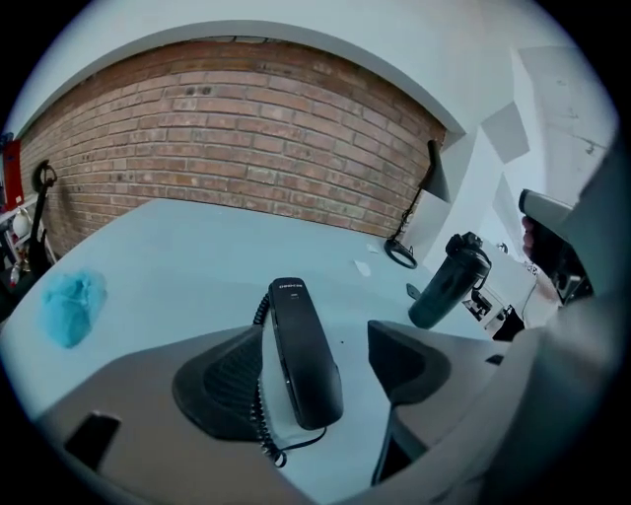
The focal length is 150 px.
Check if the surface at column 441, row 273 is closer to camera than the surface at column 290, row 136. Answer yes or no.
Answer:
Yes.
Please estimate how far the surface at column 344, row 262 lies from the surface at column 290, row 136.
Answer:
48.3 cm.
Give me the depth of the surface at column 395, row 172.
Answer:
59.2 cm.
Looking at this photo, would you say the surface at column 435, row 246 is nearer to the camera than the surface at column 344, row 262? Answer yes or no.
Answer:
No.
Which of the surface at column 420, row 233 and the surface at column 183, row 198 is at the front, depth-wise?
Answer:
The surface at column 183, row 198.
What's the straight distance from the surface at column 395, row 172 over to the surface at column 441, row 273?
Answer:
55.3 cm.
